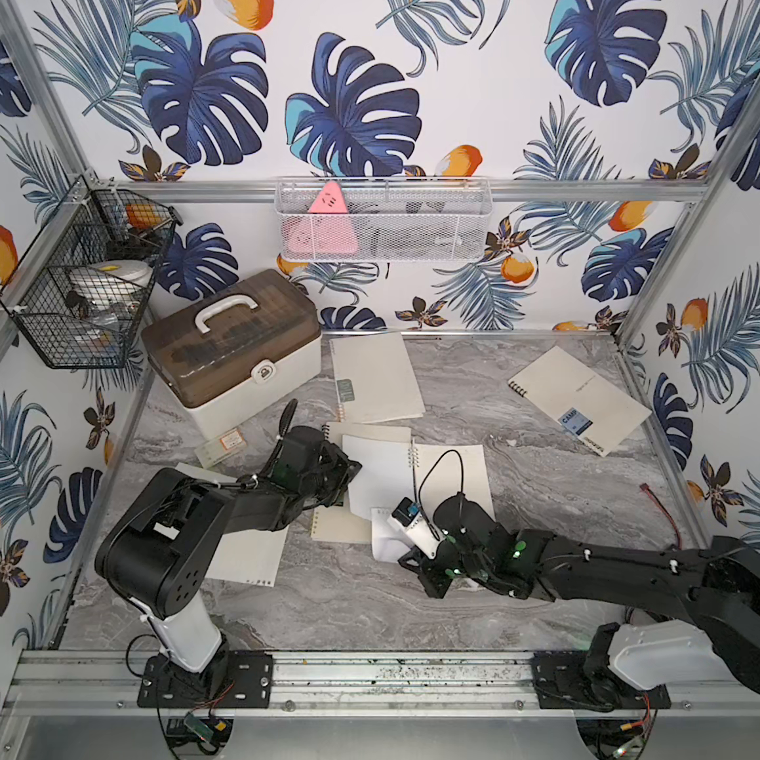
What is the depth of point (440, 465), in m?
0.765
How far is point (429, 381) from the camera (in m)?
1.147
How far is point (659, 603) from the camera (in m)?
0.493
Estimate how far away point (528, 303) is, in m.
1.209
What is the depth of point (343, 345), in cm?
121.4
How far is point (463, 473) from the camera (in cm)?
65.7
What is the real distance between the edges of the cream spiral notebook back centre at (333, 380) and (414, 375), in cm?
19.1
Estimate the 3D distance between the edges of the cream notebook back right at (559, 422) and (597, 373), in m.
0.174
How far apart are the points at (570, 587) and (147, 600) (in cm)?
46.3
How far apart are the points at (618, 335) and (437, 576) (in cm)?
85.6
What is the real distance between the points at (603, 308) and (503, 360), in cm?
28.9
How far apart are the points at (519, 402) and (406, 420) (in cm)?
26.4
